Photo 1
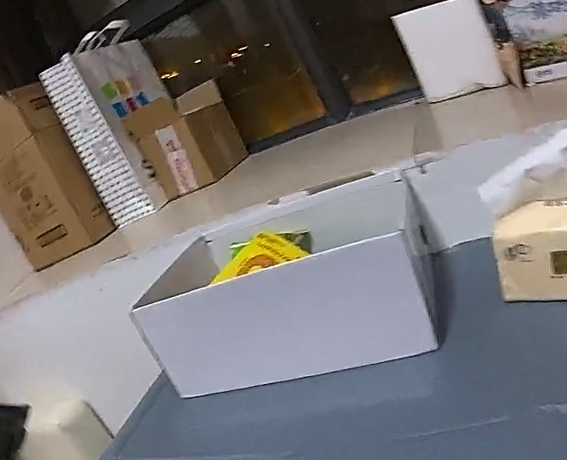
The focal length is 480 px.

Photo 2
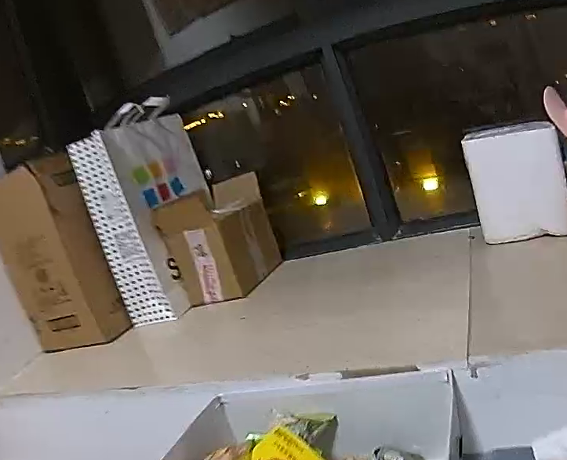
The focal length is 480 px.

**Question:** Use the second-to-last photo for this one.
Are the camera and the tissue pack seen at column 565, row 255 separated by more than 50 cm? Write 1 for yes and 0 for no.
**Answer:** 0

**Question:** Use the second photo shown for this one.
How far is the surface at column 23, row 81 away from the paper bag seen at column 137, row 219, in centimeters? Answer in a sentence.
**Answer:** They're about 63.2 cm apart.

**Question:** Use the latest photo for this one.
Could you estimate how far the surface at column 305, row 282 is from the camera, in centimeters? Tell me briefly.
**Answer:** Depth: 88.4 cm.

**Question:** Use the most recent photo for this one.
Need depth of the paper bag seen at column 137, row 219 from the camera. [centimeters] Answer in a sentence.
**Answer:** It's roughly 88.7 cm from the lens.

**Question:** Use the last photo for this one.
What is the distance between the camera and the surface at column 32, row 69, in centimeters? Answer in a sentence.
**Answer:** It's roughly 112.9 cm from the lens.

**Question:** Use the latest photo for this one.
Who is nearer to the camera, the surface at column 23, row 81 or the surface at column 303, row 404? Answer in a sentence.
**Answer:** That's the surface at column 303, row 404.

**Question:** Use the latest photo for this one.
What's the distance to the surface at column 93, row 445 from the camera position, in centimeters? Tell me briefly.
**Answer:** Somewhere near 71.1 cm.

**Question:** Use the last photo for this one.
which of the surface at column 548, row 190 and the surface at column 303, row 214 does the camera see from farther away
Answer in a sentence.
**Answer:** That's the surface at column 303, row 214.

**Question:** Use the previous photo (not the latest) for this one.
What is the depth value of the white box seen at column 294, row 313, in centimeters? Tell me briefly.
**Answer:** Roughly 42.5 cm from the viewpoint.

